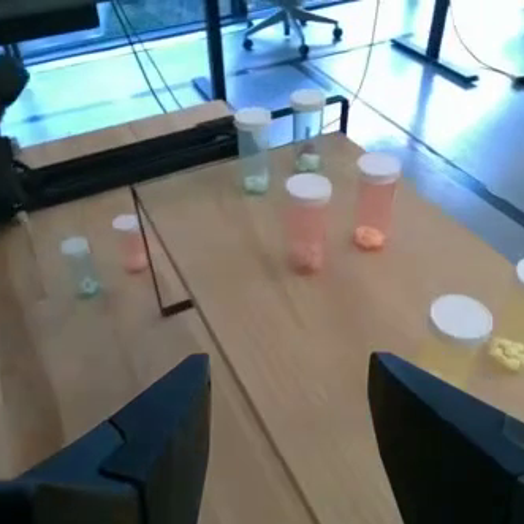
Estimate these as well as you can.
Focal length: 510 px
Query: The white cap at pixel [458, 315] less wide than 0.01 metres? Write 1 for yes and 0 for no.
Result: 0
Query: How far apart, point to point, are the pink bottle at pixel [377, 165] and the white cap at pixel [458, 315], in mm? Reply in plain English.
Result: The pink bottle at pixel [377, 165] and the white cap at pixel [458, 315] sit about 129 millimetres from each other.
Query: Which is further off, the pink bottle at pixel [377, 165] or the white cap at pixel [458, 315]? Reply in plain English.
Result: Ranking the pink bottle at pixel [377, 165] and the white cap at pixel [458, 315] by depth, the farther comes out as the pink bottle.
